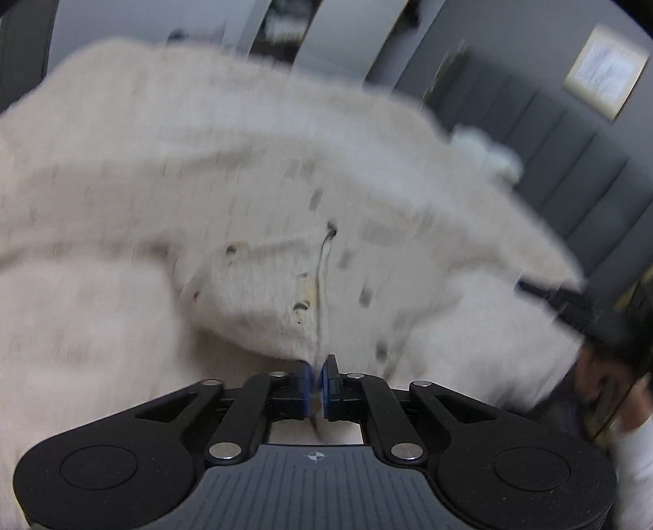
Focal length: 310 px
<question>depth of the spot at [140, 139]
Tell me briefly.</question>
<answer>Relative to the camera, the spot at [140, 139] sits at a depth of 491 mm.</answer>
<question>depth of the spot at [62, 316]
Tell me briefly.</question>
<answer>Relative to the camera, the spot at [62, 316] sits at a depth of 243 mm.</answer>
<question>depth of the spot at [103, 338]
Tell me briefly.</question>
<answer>Relative to the camera, the spot at [103, 338] sits at a depth of 254 mm.</answer>
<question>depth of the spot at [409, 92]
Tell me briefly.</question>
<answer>Relative to the camera, the spot at [409, 92] sits at a depth of 1801 mm.</answer>
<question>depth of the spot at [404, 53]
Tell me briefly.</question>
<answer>Relative to the camera, the spot at [404, 53] sits at a depth of 1749 mm.</answer>
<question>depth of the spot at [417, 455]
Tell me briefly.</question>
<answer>Relative to the camera, the spot at [417, 455] sits at a depth of 58 mm.</answer>
